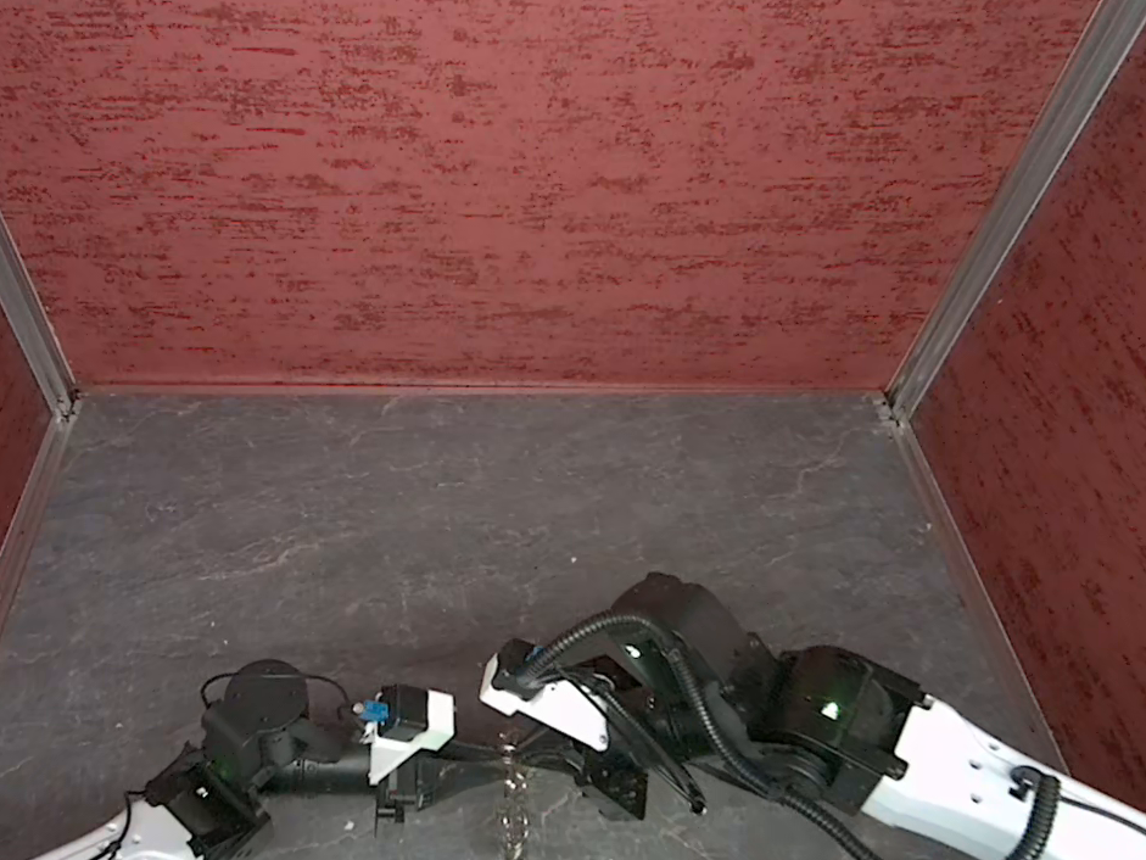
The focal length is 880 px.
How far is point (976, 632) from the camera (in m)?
1.031
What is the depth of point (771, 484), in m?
1.149
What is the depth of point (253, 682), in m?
0.620
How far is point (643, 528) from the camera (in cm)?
110.3
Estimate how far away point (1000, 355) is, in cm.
108.3
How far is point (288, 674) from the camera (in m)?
0.628
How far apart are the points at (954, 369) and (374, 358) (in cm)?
78.5
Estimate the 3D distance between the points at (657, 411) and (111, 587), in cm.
74.8
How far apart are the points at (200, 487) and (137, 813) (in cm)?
58.4
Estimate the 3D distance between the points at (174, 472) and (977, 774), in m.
0.949
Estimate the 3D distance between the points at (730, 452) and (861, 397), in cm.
23.0
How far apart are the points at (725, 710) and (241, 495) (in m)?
0.747
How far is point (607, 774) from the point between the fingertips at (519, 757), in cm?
10.5
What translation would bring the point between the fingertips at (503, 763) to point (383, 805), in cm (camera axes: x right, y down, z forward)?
-9.1, 1.3, -5.6
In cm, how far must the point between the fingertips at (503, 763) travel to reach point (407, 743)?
11.5
